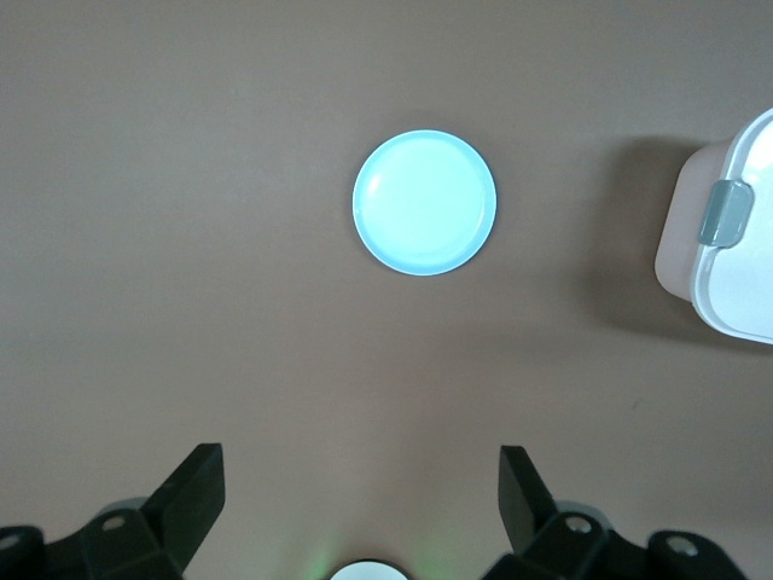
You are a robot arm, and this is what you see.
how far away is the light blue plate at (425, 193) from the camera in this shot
61.3 centimetres

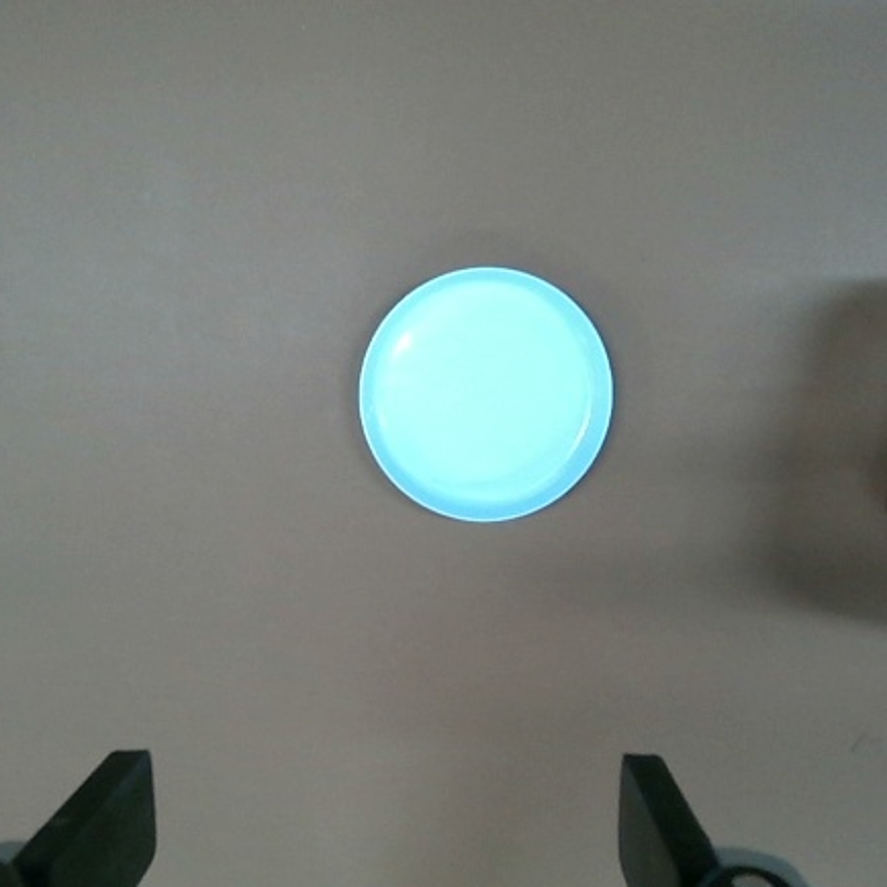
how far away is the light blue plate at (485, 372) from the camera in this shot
58.7 centimetres

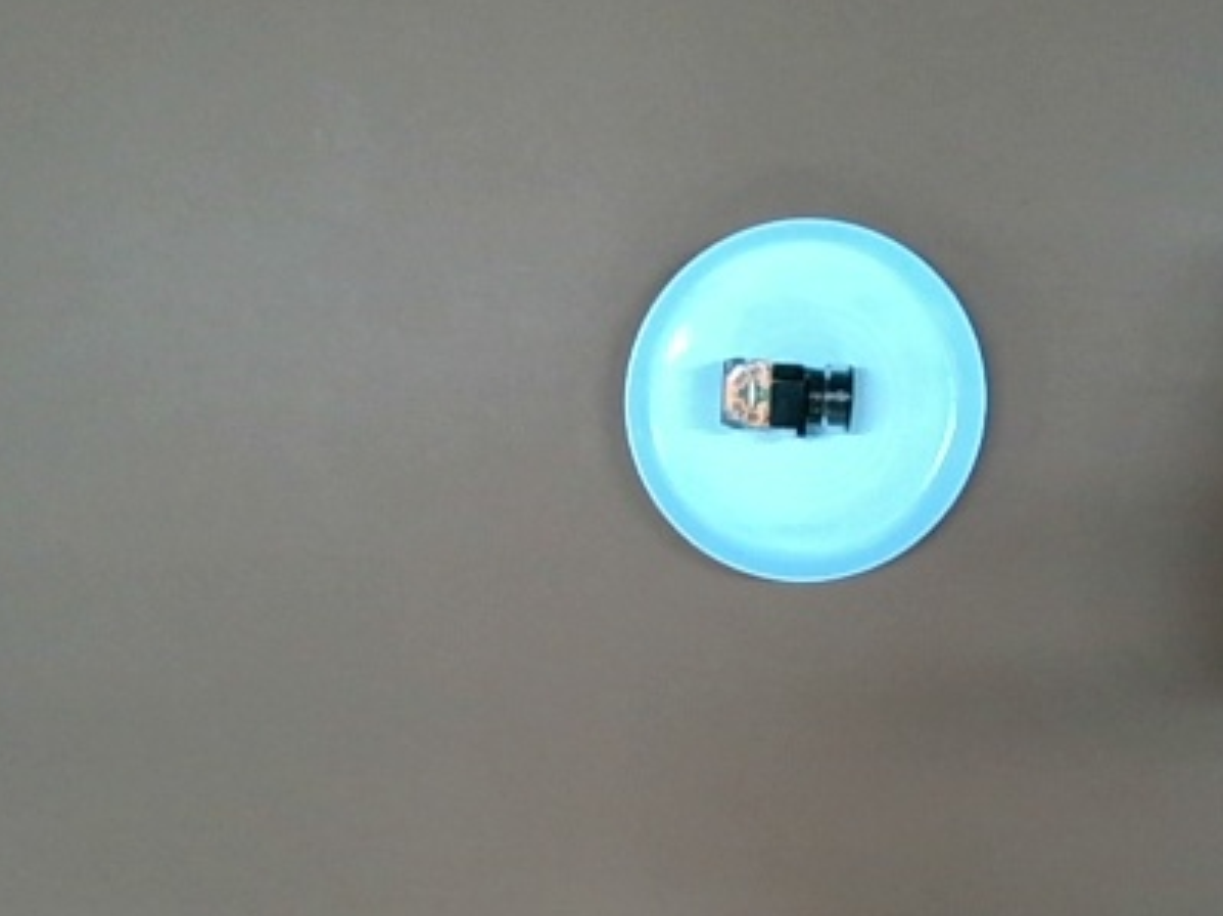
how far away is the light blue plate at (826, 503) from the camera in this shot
63.2 centimetres

